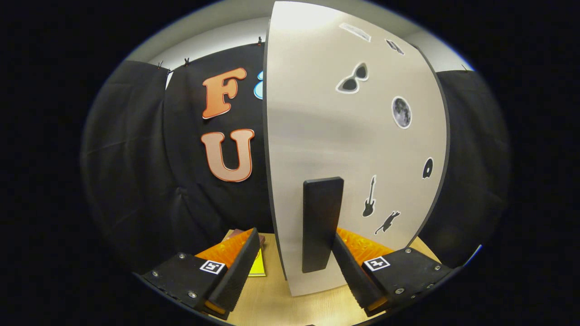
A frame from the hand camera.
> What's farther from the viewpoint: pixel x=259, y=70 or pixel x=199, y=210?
Of pixel x=259, y=70 and pixel x=199, y=210, the more distant from the viewpoint is pixel x=199, y=210.
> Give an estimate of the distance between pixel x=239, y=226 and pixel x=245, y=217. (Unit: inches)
A straight line from pixel x=239, y=226 to pixel x=245, y=217 would be 4.2 inches long.
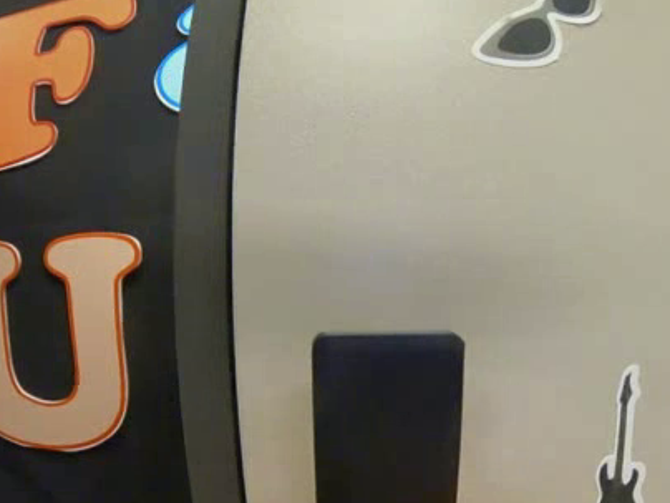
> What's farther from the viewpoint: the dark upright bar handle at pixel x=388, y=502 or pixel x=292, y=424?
Of the dark upright bar handle at pixel x=388, y=502 and pixel x=292, y=424, the more distant from the viewpoint is pixel x=292, y=424.
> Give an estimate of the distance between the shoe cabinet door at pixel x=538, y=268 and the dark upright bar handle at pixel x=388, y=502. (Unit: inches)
A straight line from the shoe cabinet door at pixel x=538, y=268 to the dark upright bar handle at pixel x=388, y=502 would be 3.0 inches long.
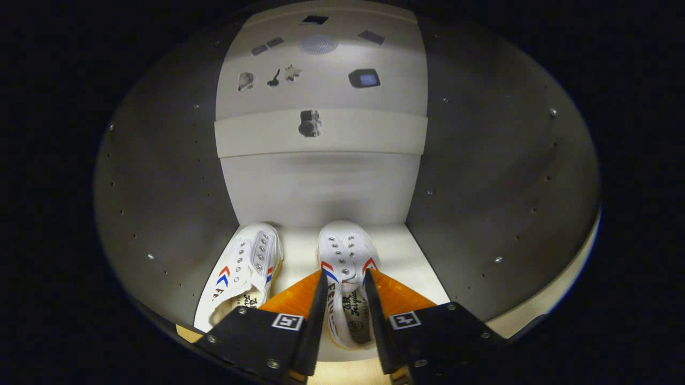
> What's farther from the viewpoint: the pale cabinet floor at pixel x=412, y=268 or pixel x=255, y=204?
Of the pale cabinet floor at pixel x=412, y=268 and pixel x=255, y=204, the more distant from the viewpoint is pixel x=255, y=204.
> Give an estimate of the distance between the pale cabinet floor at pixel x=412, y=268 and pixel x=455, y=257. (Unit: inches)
A straight line from the pale cabinet floor at pixel x=412, y=268 to pixel x=455, y=257 would be 3.1 inches long.
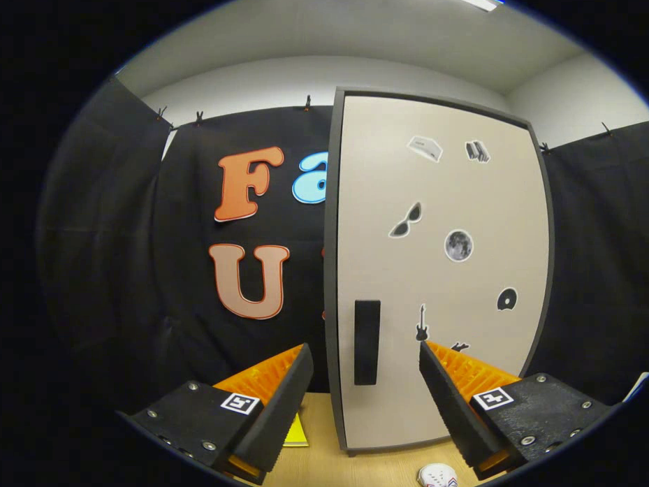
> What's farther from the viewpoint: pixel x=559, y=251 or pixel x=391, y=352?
Of pixel x=559, y=251 and pixel x=391, y=352, the more distant from the viewpoint is pixel x=559, y=251.
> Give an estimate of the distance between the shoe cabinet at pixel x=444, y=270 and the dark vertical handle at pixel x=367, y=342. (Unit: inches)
A straight line from the shoe cabinet at pixel x=444, y=270 to the dark vertical handle at pixel x=367, y=342 would be 5.5 inches long.
